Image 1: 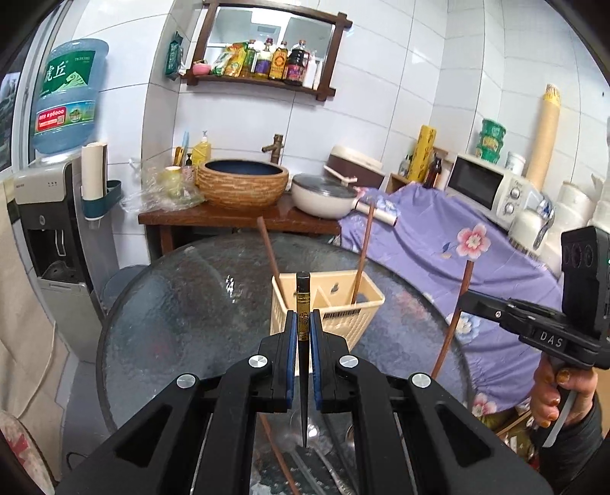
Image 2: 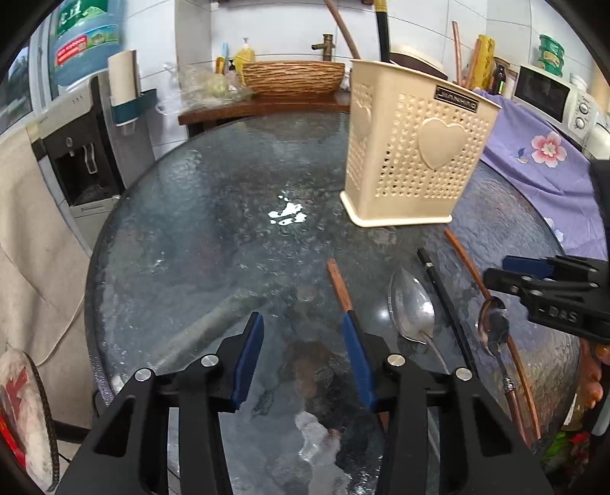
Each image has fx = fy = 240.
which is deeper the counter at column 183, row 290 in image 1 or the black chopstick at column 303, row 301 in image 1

Looks like the counter.

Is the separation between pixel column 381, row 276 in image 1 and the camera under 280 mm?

No

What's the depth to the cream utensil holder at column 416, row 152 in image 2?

It's about 169 mm away.

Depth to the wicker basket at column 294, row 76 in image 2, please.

583 mm from the camera.

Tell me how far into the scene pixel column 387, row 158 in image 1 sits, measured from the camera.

Approximately 1298 mm.

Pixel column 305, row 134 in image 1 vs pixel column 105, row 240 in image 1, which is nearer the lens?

Pixel column 105, row 240 in image 1 is the nearer one.

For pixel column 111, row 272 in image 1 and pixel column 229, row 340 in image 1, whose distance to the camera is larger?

Pixel column 111, row 272 in image 1, it's more distant.

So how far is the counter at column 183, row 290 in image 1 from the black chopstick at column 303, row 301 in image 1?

Somewhere around 432 mm.

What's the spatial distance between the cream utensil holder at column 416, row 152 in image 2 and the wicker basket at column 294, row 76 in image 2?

Roughly 650 mm.

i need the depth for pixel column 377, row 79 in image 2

About 126 mm.

